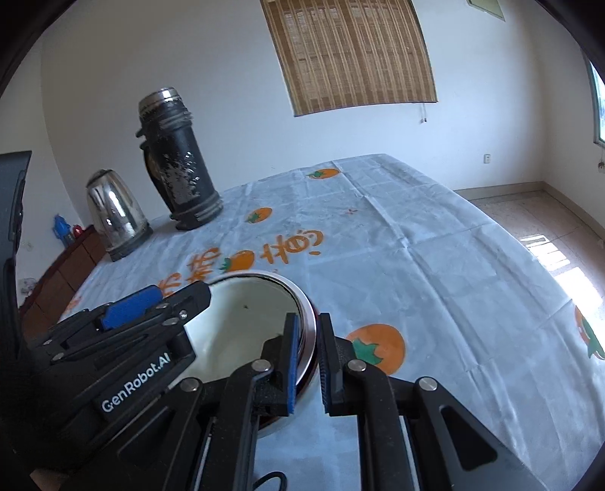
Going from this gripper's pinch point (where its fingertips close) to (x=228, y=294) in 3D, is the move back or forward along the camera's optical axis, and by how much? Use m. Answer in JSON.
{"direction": "forward", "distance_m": 0.044}

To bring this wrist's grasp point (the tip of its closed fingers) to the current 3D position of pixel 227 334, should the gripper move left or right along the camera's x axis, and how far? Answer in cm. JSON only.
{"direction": "left", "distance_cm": 6.2}

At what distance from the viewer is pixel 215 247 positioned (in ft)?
1.252

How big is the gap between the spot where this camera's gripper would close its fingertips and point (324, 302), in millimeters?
105

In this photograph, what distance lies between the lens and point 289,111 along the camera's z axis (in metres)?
1.423

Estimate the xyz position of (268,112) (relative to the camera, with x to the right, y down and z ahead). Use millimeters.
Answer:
(-261, -1058, 1412)

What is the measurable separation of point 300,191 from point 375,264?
0.299m

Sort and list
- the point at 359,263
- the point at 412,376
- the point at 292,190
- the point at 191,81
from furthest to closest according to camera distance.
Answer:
the point at 191,81, the point at 292,190, the point at 359,263, the point at 412,376

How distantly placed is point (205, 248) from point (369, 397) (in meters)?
0.388

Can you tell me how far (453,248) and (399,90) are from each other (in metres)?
1.762

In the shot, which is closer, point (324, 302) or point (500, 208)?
point (324, 302)

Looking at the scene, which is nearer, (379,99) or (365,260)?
(365,260)

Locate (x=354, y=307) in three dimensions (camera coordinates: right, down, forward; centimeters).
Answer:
(4.8, 4.6, 21.8)

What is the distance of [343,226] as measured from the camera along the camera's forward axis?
1.111 feet

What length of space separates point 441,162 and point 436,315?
2029 millimetres

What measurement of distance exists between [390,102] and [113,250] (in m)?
1.902

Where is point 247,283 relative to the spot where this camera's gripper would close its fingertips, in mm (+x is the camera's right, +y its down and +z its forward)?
(-44, -19, 41)

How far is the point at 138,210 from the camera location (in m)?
0.517

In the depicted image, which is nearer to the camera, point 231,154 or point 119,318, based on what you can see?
point 119,318

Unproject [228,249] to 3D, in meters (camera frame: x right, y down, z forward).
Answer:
(-0.125, -0.017, 0.365)

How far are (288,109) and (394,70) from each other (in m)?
0.897

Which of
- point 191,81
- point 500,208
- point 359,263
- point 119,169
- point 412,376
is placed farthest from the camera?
point 500,208

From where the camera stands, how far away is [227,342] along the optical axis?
0.168 metres

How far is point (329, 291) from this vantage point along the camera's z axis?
0.798 ft

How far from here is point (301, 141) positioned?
5.116 ft

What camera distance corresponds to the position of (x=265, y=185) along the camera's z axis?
23.42 inches

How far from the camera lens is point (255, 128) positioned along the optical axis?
4.838 feet
